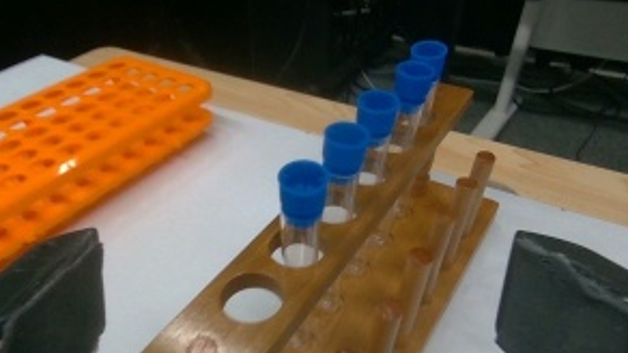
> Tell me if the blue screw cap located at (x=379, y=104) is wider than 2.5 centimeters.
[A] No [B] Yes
A
